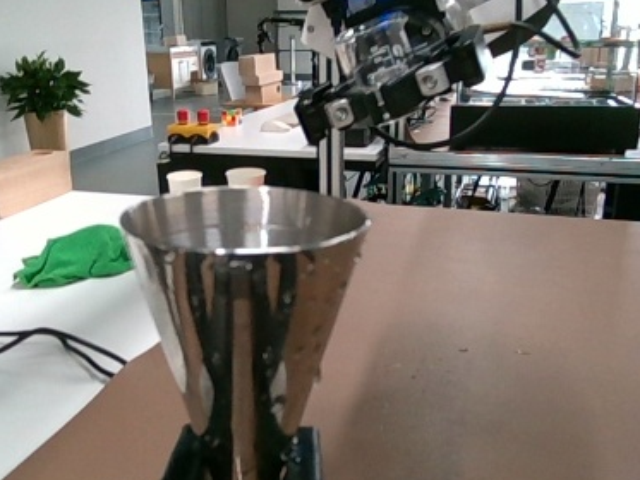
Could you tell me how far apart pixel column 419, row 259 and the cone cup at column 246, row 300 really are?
91.5 cm.
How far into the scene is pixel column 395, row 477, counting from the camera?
53.3 cm.
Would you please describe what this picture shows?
A gripper holds a shiny metal cup above a table in a workshop-like room, with a robot arm, paper cups, a cloth and a potted plant in view.
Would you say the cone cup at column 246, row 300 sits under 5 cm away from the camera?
No.
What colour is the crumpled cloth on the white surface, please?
Green
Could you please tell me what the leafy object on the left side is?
A potted plant
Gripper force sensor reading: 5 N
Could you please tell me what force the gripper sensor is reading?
The gripper force sensor reads 5 N.
